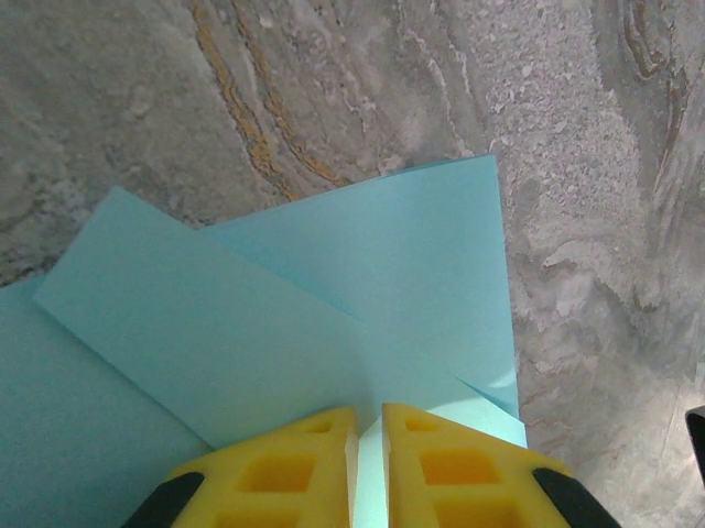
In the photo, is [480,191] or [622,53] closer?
[480,191]

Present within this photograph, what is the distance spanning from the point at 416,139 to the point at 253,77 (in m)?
0.036

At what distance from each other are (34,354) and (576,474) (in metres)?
0.211

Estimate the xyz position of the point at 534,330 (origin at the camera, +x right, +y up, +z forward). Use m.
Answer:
(0.056, -0.021, 0.136)

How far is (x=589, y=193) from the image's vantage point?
0.138 m

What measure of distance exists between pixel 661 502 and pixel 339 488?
36.8 centimetres

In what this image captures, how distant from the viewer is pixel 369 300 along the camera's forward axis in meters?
0.087

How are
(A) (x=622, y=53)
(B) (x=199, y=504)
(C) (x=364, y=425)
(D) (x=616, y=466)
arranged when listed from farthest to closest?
1. (D) (x=616, y=466)
2. (A) (x=622, y=53)
3. (C) (x=364, y=425)
4. (B) (x=199, y=504)

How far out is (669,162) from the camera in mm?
175

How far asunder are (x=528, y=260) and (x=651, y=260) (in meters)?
0.102

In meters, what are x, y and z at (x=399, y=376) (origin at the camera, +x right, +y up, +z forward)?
(0.009, -0.025, 0.096)

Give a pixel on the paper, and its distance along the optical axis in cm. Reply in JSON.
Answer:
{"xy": [329, 296], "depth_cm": 8.1}

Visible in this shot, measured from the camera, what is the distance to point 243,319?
0.233 feet

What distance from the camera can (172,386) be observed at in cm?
6.6

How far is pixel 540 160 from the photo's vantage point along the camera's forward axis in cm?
11.7

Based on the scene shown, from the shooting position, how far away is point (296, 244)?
75 millimetres

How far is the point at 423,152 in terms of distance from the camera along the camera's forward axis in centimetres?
8.9

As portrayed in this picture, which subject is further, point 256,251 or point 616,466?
point 616,466
